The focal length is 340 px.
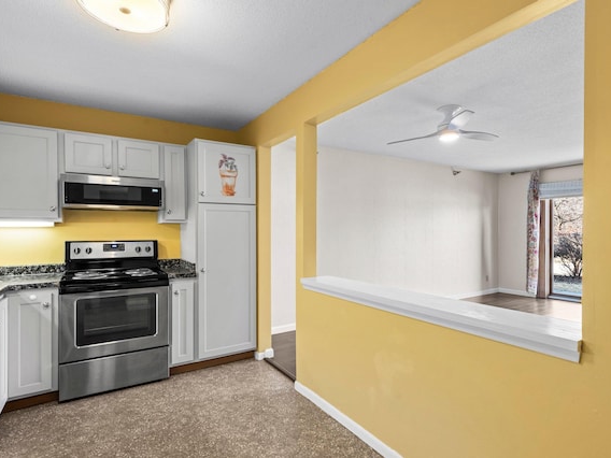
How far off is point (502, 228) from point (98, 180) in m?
7.24

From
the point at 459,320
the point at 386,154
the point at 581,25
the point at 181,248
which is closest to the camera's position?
the point at 459,320

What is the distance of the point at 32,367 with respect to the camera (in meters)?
2.44

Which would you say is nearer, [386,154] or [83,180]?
[83,180]

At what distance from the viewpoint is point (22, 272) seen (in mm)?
2825

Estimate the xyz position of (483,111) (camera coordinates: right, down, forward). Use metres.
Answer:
(1.71, -1.13, 3.30)

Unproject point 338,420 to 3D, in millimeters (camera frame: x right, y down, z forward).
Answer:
(221, 1310, 2312)

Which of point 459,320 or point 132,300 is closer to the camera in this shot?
point 459,320

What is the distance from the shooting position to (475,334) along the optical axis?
1.50 meters

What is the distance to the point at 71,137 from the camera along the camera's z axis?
280cm

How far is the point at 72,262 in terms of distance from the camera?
3.00 metres

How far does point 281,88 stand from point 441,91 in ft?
4.34

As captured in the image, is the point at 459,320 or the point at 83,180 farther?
the point at 83,180

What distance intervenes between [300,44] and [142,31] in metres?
0.94

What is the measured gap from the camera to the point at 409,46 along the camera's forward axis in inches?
72.0

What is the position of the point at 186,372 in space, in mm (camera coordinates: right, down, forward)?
(-1104, 1330, 3097)

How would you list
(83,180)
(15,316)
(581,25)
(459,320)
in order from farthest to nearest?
(83,180)
(15,316)
(581,25)
(459,320)

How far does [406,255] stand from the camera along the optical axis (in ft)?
18.3

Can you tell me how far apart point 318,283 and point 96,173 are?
2162 millimetres

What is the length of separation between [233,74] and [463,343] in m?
2.32

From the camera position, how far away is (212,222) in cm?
321

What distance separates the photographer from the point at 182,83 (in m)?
2.67

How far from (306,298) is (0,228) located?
262 centimetres
